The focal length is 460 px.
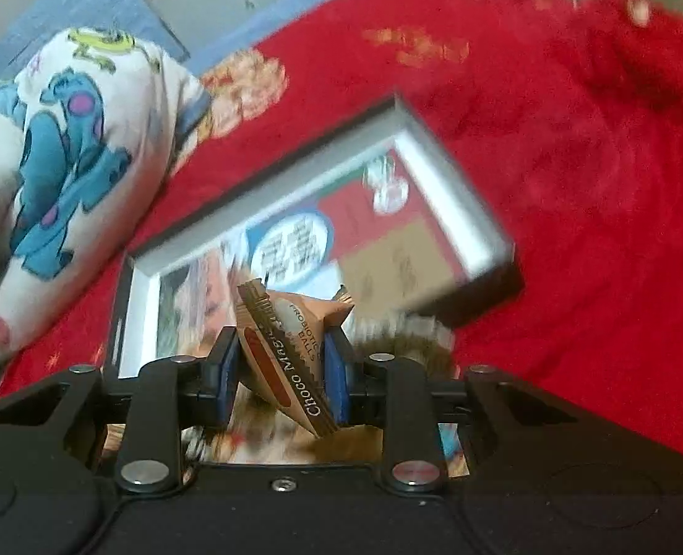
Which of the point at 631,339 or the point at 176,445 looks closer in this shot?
the point at 176,445

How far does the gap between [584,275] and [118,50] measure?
64.0cm

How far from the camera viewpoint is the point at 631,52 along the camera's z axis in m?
0.281

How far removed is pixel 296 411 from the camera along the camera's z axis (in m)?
0.130

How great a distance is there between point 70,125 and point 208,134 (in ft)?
0.692

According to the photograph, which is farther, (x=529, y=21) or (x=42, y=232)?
(x=42, y=232)

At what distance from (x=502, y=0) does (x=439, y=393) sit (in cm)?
57.7

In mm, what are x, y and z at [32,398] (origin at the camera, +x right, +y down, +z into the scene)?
(-58, 25, 72)

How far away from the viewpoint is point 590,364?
215 mm

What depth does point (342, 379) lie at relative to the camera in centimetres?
10.3

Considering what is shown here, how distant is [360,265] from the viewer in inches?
13.36

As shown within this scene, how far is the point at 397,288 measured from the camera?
311 millimetres

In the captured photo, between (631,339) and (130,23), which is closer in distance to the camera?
(631,339)

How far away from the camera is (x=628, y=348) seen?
0.206 meters

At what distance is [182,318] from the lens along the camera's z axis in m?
0.399

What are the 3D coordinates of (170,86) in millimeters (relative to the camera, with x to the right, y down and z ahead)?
(-258, -290, 627)

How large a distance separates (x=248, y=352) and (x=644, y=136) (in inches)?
11.98

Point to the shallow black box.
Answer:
(465, 202)
